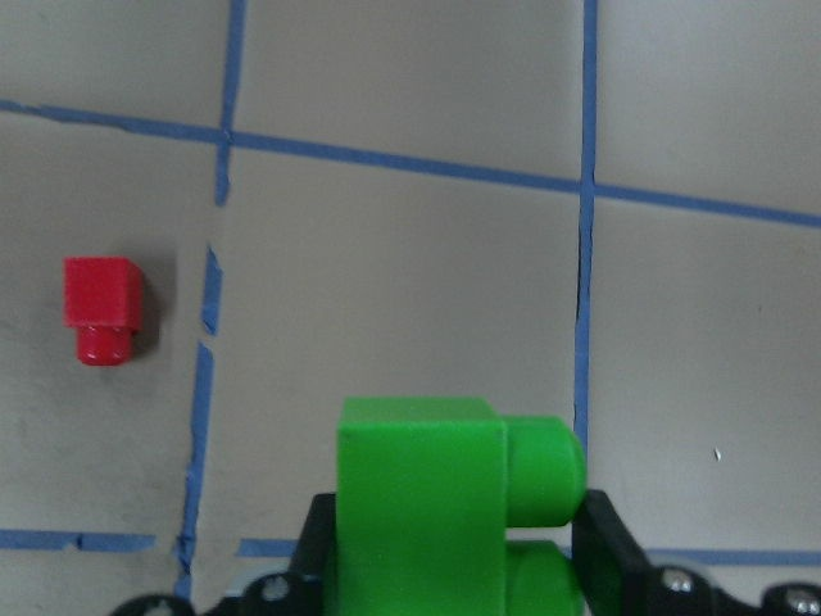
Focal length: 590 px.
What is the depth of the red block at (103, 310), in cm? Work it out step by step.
Actual size: about 5.9 cm
Opposite edges: (103, 257), (103, 365)
Apparent size = 365 - 257 = 108 px
Distance from the camera = focal length * actual size / apparent size = 590 * 5.9 / 108 = 32.2 cm
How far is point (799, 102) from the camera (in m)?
0.465
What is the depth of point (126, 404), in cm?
34.7
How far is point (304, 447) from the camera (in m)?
0.363
